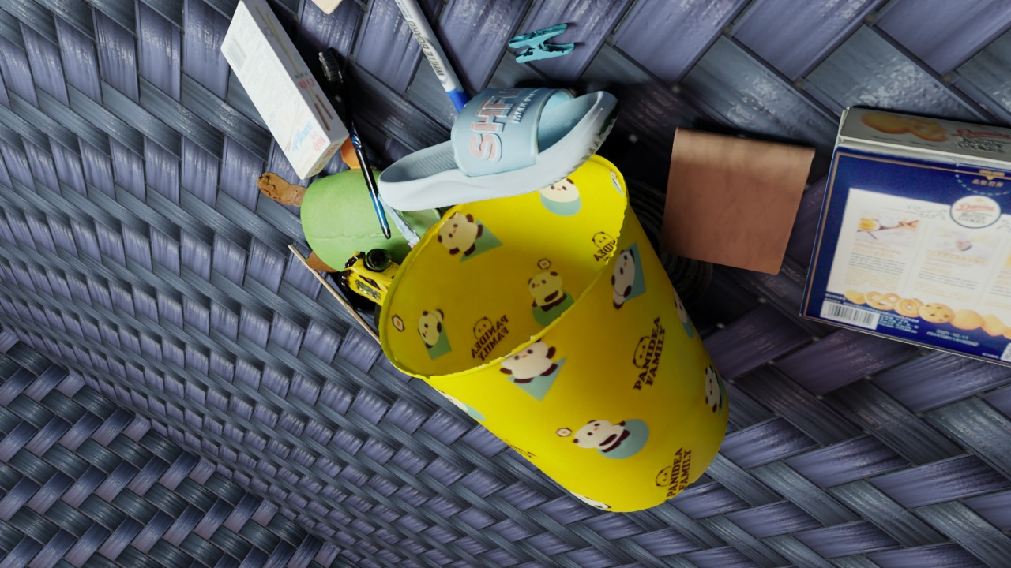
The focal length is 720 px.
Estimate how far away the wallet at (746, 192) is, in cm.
56.9
